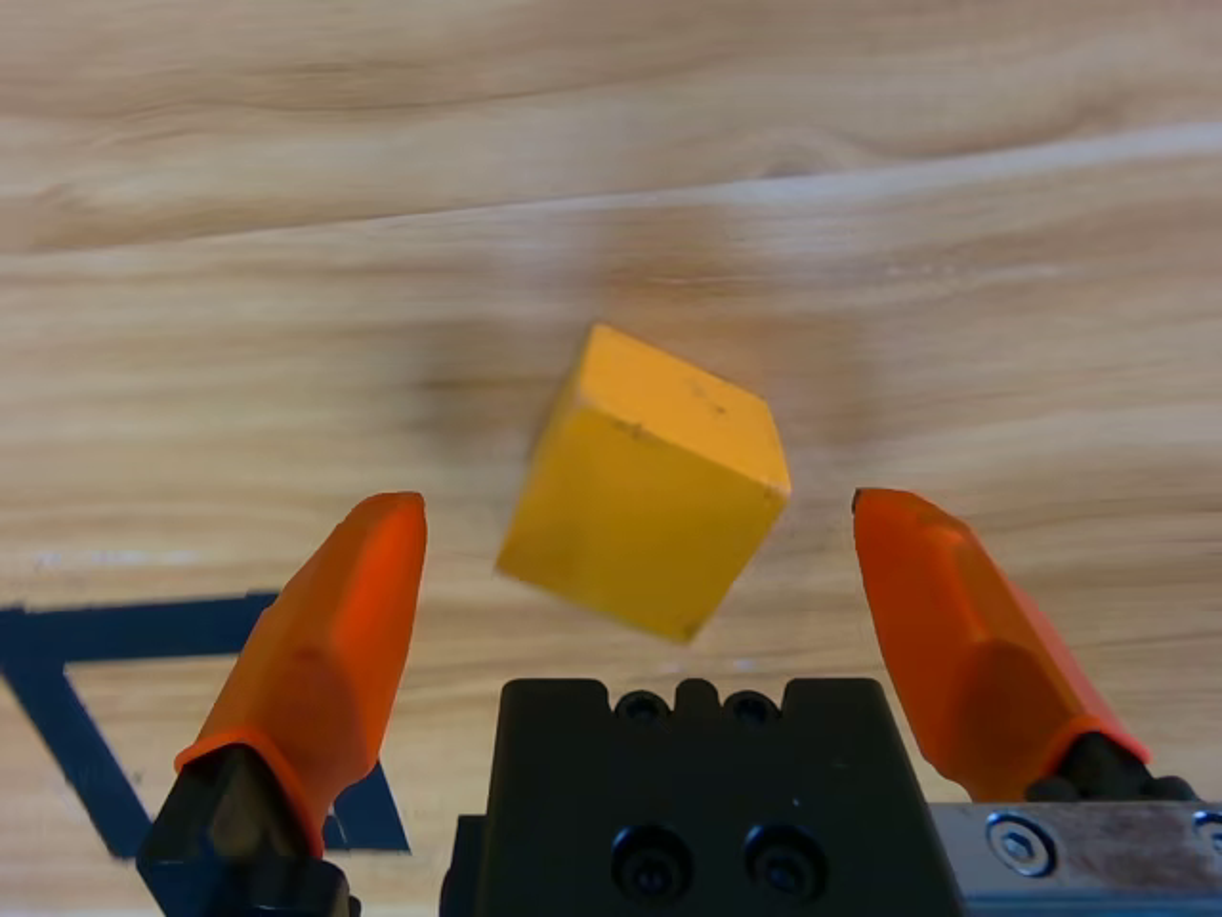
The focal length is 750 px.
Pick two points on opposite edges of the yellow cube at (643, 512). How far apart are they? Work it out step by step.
Actual size ≈ 5.2 cm
Endpoints: (600, 610), (706, 371)
Size in the image = √((706 − 600)² + (610 − 371)²) = 261 px
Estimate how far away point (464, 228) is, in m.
0.145
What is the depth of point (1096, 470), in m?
0.162
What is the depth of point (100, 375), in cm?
16.3
